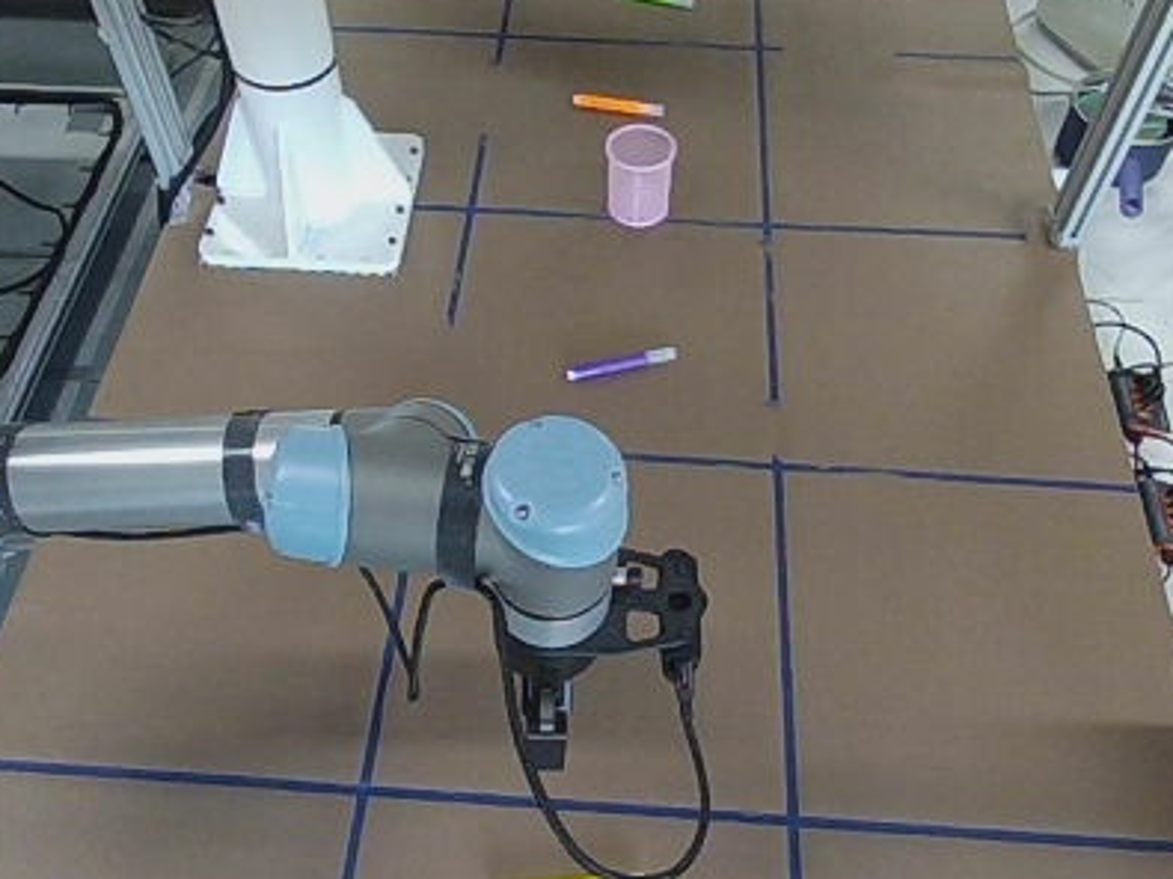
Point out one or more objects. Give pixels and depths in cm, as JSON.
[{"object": "blue saucepan with lid", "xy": [1165, 117], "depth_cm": 162.1}]
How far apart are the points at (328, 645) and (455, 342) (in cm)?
42.4
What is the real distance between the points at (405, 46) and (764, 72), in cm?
55.4
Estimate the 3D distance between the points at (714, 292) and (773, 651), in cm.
50.8
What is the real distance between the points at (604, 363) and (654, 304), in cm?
12.4
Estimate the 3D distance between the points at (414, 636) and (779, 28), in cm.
117.9
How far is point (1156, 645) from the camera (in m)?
1.11
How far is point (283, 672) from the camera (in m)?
1.09
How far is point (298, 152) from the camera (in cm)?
134.4
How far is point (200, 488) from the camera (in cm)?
71.1
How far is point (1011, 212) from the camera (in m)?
1.49
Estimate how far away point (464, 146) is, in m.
1.56
